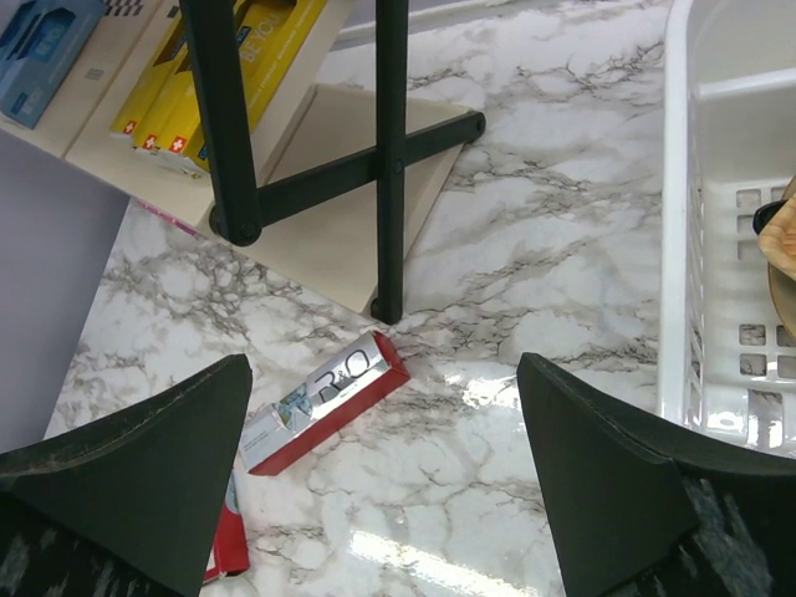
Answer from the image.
<question>will need to grip the askew box at (366,372), how wide is it
(in mm) Format: JSON</question>
<answer>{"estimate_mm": 58}</answer>
<question>wondering how long the askew box at (366,372) is
(in mm) Format: JSON</question>
<answer>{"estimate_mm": 190}</answer>
<question>Camera-to-askew box at (366,372) range? (in mm) Format: JSON</question>
<answer>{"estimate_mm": 449}</answer>
